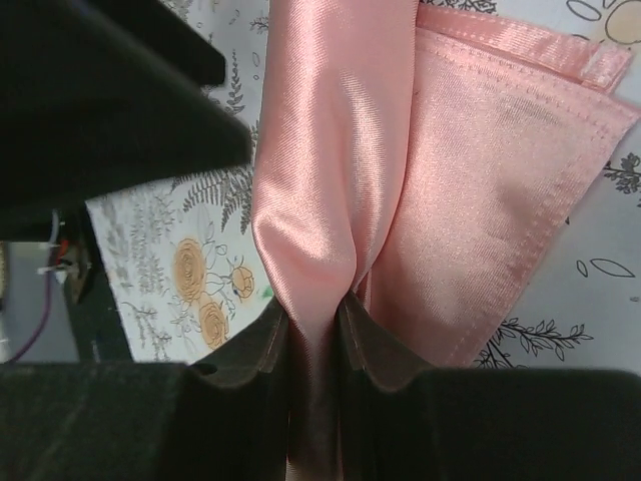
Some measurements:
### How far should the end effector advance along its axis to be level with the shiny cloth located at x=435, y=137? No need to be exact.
3 centimeters.

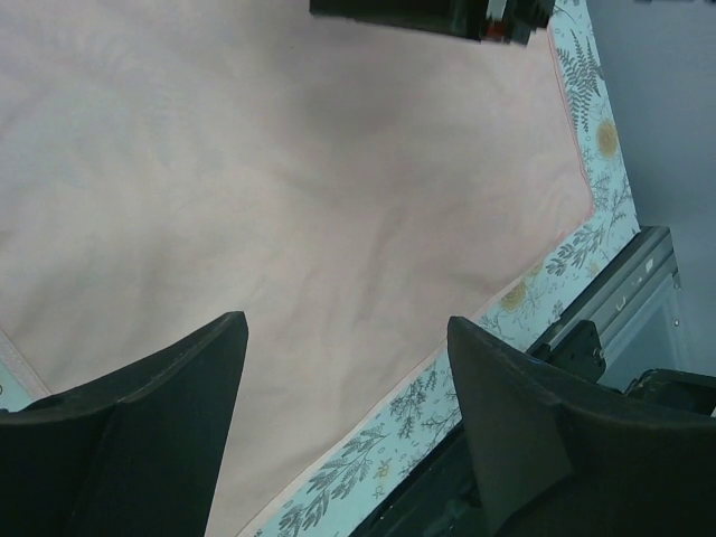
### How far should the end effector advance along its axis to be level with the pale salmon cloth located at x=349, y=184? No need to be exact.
16 centimeters.

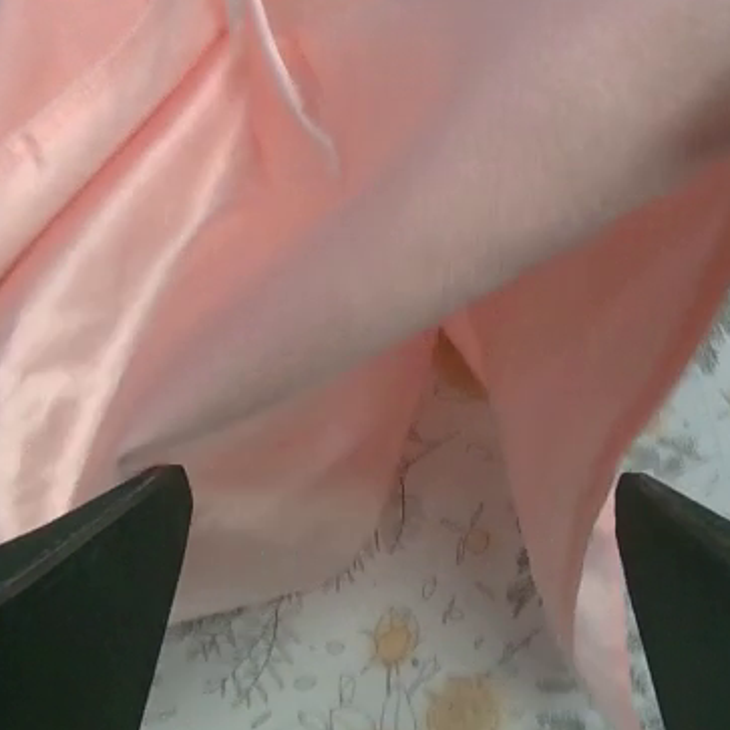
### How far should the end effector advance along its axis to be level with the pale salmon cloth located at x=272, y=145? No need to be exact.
17 centimeters.

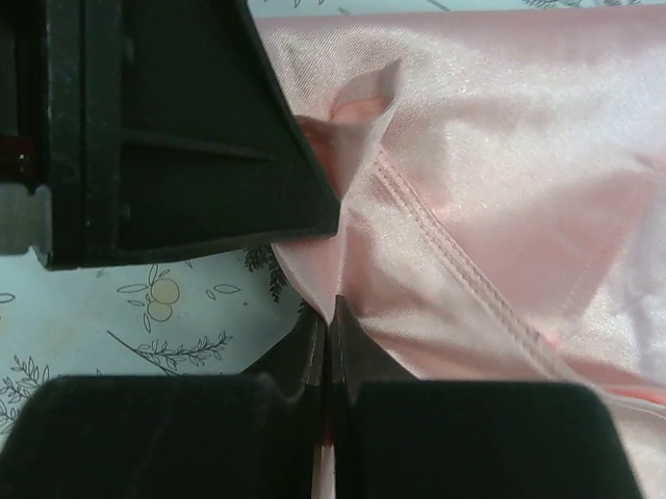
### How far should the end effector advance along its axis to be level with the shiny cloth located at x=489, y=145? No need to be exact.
5 centimeters.

